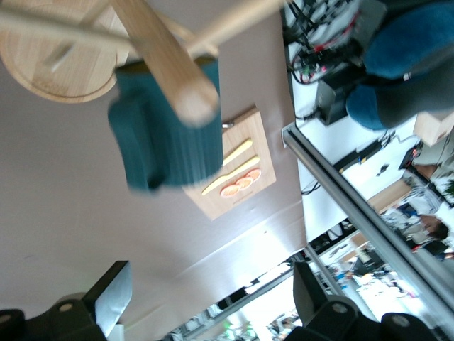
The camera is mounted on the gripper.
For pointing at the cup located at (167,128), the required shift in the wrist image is up.
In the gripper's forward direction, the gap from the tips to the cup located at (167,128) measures 0.02 m.
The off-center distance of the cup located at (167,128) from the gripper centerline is 0.03 m left.
